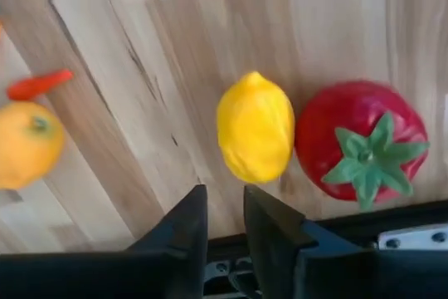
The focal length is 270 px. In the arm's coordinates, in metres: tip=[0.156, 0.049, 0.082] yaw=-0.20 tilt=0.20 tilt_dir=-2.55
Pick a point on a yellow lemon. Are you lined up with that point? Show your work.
Yellow lemon: at (255, 126)
Spot straight below the gripper: (237, 139)
Gap right in the picture ≈ 0.010 m
Gap up in the picture ≈ 0.008 m
Picture right, in the arm's axes = (cos(yaw), sin(yaw)) = (cos(-0.20), sin(-0.20)) = (0.980, -0.199)
Picture up, in the arm's axes = (-sin(yaw), cos(yaw)) = (0.199, 0.980)
Move = gap right × picture right + gap up × picture up = 0.010 × (0.980, -0.199) + 0.008 × (0.199, 0.980) = (0.011, 0.006) m
New position = tip + move = (0.156, 0.049) + (0.011, 0.006) = (0.167, 0.055) m
Distance to move = √(0.011² + 0.006²) = 0.013 m
Lined up (within 0.02 m)? 0.013 < 0.02, so yes
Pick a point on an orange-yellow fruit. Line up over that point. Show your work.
Orange-yellow fruit: at (12, 144)
Spot straight below the gripper: (237, 139)
Gap right in the picture ≈ -0.141 m
Gap up in the picture ≈ -0.010 m
Picture right, in the arm's axes = (cos(yaw), sin(yaw)) = (cos(-0.20), sin(-0.20)) = (0.980, -0.199)
Picture up, in the arm's axes = (-sin(yaw), cos(yaw)) = (0.199, 0.980)
Move = gap right × picture right + gap up × picture up = -0.141 × (0.980, -0.199) + (-0.010) × (0.199, 0.980) = (-0.140, 0.018) m
New position = tip + move = (0.156, 0.049) + (-0.140, 0.018) = (0.016, 0.067) m
Distance to move = √((-0.140)² + 0.018²) = 0.141 m
Lined up to begin with (within 0.02 m)? 0.141 ≥ 0.02, so no
